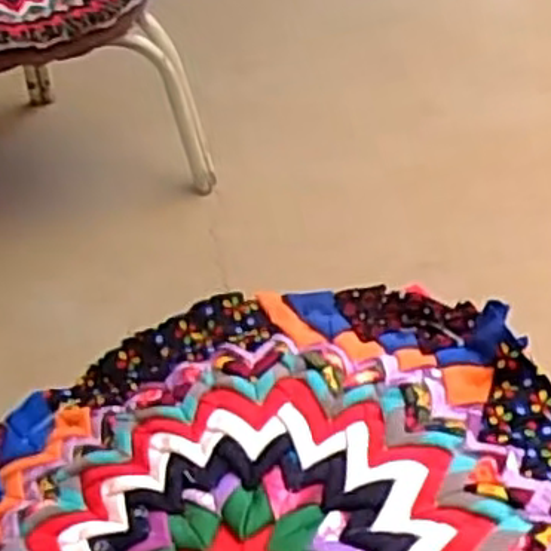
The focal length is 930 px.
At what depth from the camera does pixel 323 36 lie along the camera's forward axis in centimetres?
133.6

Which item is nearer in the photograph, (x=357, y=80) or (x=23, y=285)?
(x=23, y=285)

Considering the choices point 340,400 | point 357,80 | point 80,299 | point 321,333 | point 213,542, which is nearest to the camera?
point 213,542

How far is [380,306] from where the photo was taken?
33.8 cm

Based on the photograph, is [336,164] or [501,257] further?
[336,164]

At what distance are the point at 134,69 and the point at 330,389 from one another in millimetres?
1002

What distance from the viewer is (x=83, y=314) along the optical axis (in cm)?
94.4

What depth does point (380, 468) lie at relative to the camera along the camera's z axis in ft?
0.884

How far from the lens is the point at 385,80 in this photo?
122.1 centimetres

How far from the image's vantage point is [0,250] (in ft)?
3.433

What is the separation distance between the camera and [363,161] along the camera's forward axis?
1.120m

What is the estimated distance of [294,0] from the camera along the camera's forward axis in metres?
1.414

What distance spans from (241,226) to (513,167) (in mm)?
338

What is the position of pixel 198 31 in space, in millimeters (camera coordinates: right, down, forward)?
(-112, -352, 1336)

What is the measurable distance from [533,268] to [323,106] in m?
0.358

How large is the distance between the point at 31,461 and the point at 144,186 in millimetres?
809

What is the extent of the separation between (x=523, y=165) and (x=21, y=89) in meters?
0.652

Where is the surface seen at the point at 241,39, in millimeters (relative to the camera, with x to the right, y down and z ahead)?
(-49, -338, 1324)

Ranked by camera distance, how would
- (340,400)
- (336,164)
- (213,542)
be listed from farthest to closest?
(336,164) > (340,400) > (213,542)

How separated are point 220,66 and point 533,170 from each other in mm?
453

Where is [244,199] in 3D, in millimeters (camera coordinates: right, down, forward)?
(-36, -88, 1074)

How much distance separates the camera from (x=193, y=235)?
3.392ft

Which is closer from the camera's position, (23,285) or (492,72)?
(23,285)
